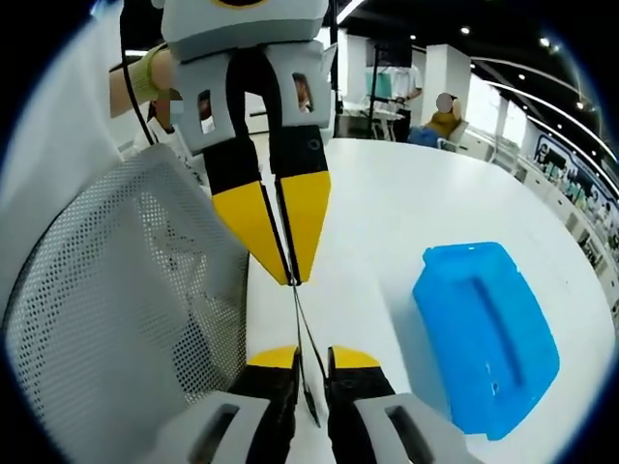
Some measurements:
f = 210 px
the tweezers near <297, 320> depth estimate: 16 cm
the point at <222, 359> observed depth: 15 cm
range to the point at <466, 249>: 16 cm
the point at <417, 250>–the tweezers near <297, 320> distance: 17 cm
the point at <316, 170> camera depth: 8 cm
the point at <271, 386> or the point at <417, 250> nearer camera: The point at <271, 386>
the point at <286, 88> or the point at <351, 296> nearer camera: The point at <286, 88>
